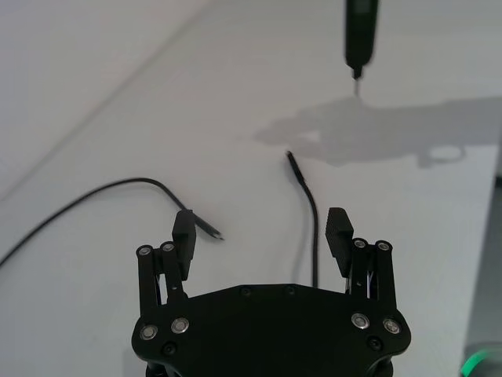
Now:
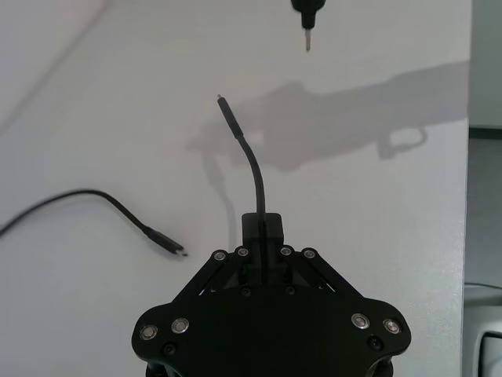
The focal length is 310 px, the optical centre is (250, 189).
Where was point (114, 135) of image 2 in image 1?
[170, 133]
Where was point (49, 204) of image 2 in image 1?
[109, 186]
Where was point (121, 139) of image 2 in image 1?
[175, 137]
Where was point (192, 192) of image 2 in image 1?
[233, 186]
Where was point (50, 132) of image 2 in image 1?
[116, 126]
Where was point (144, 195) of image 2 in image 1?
[191, 185]
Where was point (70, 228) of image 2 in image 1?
[125, 207]
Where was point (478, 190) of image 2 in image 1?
out of view
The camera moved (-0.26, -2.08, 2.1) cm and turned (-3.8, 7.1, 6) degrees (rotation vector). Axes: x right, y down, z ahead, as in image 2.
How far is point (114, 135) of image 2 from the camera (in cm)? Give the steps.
In image 1: (170, 133)
Lens distortion: small
Corrected for the turn = (170, 133) rotated by (3.8, -7.1, -6) degrees = (119, 120)
Disparity in y = 120 - 135 = -15 px
Pixels from centre = 120 - 189 = -69 px
Depth = (focal length * move down - pixels from centre * move ahead) / disparity = (310 * (-2.08) - (-69) * 2.1) / (-15) = (-644.8 - (-144.9)) / (-15) = -499.9 / (-15) = 33.3 cm
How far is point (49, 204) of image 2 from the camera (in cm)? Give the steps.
In image 1: (109, 186)
Lens distortion: small
Corrected for the turn = (109, 186) rotated by (3.8, -7.1, -6) degrees = (59, 182)
Disparity in y = 182 - 204 = -22 px
Pixels from centre = 182 - 189 = -7 px
Depth = (focal length * move down - pixels from centre * move ahead) / disparity = (310 * (-2.08) - (-7) * 2.1) / (-22) = (-644.8 - (-14.7)) / (-22) = -630.1 / (-22) = 28.6 cm
